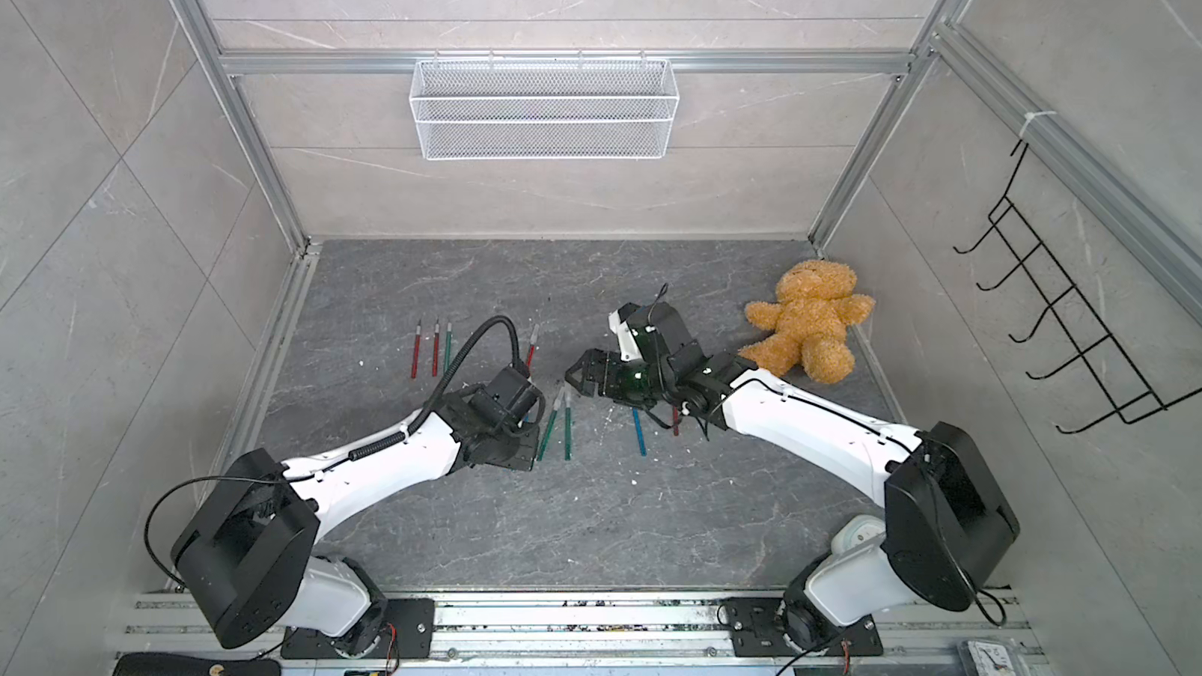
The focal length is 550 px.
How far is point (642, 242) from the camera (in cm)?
122.8
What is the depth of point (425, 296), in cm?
113.8
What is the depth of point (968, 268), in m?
0.868
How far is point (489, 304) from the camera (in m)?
1.123
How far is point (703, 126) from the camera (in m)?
1.052
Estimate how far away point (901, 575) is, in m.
0.477
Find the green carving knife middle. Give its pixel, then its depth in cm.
(545, 436), 93.5 cm
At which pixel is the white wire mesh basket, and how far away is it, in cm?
(459, 117), 89.6 cm
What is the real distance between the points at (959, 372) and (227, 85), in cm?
131.6
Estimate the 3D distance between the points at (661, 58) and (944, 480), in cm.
72.1
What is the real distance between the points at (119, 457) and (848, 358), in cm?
108.3
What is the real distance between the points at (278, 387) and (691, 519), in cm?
75.1
